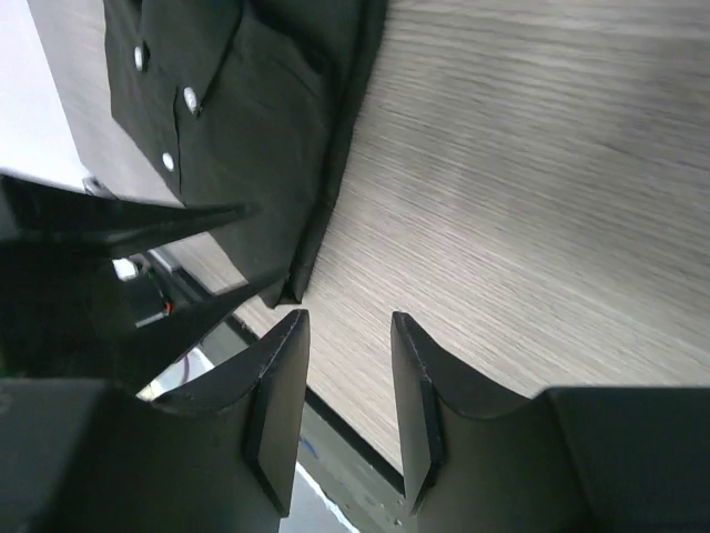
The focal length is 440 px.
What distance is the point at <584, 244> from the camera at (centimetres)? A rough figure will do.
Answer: 15
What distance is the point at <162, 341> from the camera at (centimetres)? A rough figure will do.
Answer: 17
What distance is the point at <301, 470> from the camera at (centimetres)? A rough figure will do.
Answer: 46
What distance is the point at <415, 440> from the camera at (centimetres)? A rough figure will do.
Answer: 9
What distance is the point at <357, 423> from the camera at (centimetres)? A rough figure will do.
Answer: 33
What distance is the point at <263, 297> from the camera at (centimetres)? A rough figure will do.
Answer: 32
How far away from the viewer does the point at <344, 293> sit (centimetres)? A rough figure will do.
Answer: 28
